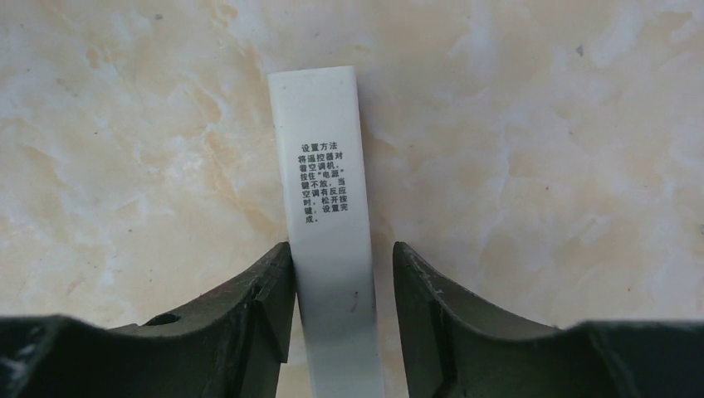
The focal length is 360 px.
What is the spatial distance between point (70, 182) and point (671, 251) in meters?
0.261

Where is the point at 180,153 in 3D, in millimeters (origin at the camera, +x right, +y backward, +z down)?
(-69, -143, -19)

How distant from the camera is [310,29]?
136 millimetres

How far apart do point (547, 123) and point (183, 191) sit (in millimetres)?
152

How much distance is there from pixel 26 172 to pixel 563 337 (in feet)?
0.609

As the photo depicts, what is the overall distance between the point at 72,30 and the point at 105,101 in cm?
2.7

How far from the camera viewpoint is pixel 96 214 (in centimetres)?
14.5

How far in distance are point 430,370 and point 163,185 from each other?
12.2cm

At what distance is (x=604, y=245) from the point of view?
0.160 m

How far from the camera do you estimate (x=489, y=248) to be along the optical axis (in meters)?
0.157

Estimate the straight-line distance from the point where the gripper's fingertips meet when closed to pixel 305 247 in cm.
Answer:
2.7

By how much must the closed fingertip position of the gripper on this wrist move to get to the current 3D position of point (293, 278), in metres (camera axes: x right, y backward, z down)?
(-0.018, 0.012, 0.009)

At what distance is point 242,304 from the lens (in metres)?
0.083

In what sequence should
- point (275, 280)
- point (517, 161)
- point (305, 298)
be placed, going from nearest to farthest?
point (275, 280), point (305, 298), point (517, 161)

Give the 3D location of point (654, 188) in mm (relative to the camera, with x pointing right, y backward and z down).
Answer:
(133, -156, -6)

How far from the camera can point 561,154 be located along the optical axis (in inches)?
5.93

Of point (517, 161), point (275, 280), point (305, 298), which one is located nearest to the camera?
point (275, 280)

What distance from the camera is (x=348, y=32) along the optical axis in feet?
0.450

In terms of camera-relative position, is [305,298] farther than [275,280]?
Yes

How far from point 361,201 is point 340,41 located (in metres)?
0.064

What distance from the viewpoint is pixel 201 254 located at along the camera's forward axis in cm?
15.1

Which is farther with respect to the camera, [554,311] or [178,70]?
[554,311]

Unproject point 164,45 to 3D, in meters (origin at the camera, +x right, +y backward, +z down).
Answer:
(-0.071, -0.135, -0.059)

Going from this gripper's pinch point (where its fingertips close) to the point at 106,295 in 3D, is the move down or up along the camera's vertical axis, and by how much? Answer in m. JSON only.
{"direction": "down", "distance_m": 0.020}

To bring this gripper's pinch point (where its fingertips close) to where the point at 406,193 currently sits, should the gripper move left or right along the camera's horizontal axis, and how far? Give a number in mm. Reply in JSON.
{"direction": "right", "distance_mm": 27}

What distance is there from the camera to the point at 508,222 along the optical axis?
0.155 metres
